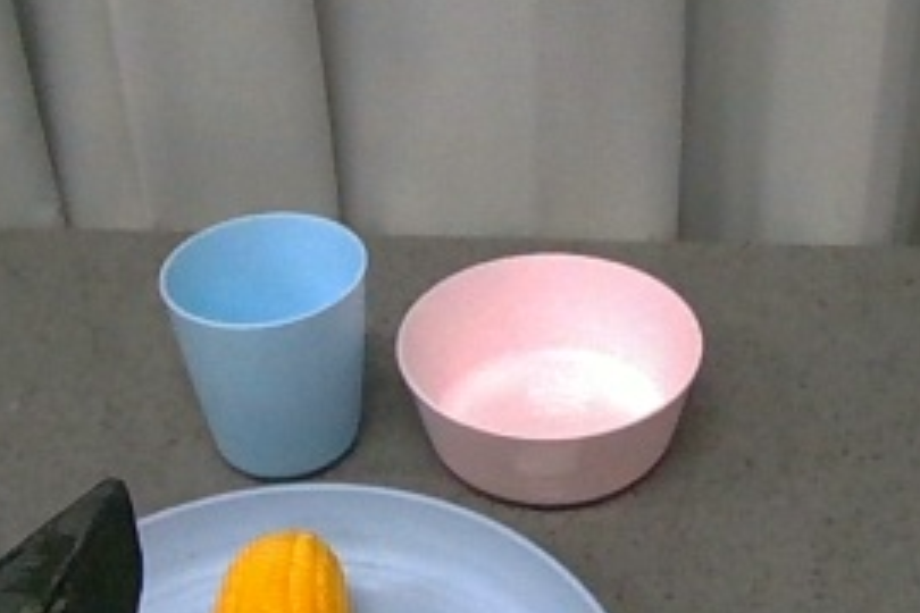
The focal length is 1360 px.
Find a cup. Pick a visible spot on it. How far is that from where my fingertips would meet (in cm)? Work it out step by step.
Where the fingertips would meet: pixel (663, 515), depth ≈ 10.0 cm
Cup: pixel (264, 294), depth ≈ 54.6 cm
Forward = object depth − fingertip depth = 54.6 − 10.0 = 44.6 cm
Right of the fingertips ≈ -12.6 cm
Down from the fingertips ≈ 1.1 cm
Distance = √(forward² + right² + down²) = √(44.6² + (-12.6)² + 1.1²) = 46.4 cm
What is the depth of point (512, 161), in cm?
65.8
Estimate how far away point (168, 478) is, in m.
0.529
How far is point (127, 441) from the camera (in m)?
0.549
